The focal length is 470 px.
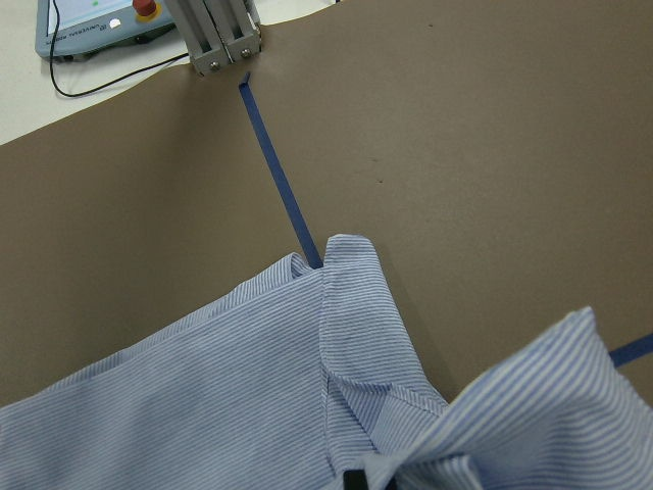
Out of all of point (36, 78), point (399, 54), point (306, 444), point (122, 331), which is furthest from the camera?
point (36, 78)

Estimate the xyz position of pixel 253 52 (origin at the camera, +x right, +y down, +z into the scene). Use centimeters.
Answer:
(-7.1, -18.4, 45.4)

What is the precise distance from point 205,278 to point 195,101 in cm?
18.5

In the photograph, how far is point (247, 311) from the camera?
343 millimetres

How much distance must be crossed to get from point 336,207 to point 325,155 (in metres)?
0.052

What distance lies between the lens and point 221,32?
1.391 feet

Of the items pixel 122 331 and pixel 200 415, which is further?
pixel 122 331

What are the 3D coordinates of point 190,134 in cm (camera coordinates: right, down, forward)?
(-12.6, -10.0, 43.3)

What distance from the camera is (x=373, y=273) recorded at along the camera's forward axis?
0.338 meters

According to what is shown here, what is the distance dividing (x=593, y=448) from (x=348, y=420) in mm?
146

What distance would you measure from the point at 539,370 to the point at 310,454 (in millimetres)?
170

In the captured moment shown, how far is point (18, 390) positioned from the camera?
35.1 cm

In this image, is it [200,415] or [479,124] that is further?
[479,124]

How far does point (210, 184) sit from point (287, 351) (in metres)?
0.165

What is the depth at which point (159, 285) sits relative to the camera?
370 mm

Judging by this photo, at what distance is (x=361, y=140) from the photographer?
0.397 m

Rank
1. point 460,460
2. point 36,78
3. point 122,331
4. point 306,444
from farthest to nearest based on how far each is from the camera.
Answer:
point 36,78 → point 122,331 → point 306,444 → point 460,460

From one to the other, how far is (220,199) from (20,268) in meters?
0.181

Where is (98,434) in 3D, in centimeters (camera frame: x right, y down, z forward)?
(-15.7, 13.1, 32.3)

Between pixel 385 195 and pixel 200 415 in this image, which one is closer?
pixel 200 415

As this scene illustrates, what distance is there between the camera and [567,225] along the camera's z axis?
334 mm

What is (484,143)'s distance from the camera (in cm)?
37.6

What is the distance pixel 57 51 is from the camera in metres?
0.645
